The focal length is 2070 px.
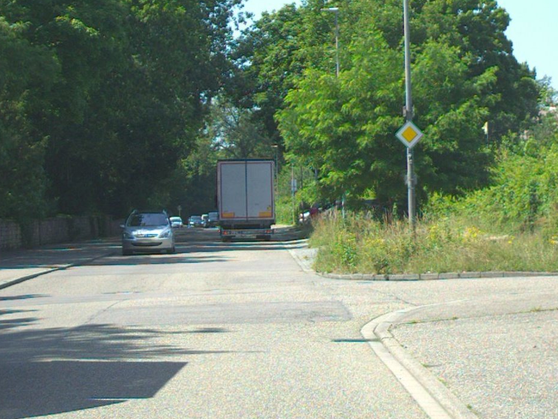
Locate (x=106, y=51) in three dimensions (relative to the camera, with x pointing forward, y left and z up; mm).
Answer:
(78075, 6495, 5915)

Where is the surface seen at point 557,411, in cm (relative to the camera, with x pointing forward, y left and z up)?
(1399, -189, -136)

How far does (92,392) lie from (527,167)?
57225mm

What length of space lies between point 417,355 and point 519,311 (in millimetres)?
5153

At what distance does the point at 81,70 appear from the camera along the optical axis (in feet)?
241

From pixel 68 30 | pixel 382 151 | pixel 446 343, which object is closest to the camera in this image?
pixel 446 343

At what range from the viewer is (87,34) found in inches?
3010

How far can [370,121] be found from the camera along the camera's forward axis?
5955cm

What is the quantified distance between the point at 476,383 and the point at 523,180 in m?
53.6

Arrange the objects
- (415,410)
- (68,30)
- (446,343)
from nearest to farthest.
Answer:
(415,410), (446,343), (68,30)

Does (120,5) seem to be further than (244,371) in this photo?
Yes

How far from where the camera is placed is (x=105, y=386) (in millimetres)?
16727

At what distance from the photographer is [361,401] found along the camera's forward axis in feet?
50.0

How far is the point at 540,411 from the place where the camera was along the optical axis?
14.0 meters

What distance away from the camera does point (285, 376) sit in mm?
17277

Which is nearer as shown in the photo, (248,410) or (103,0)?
(248,410)

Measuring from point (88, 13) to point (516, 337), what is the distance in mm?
55490

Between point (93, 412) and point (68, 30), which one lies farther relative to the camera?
point (68, 30)

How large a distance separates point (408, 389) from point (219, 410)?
2.11 m

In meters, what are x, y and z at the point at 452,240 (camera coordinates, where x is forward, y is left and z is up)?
(40.19, -3.37, -0.61)

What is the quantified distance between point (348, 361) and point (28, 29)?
52.9m

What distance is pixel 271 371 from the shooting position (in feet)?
58.9

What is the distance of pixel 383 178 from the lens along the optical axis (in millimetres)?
59867
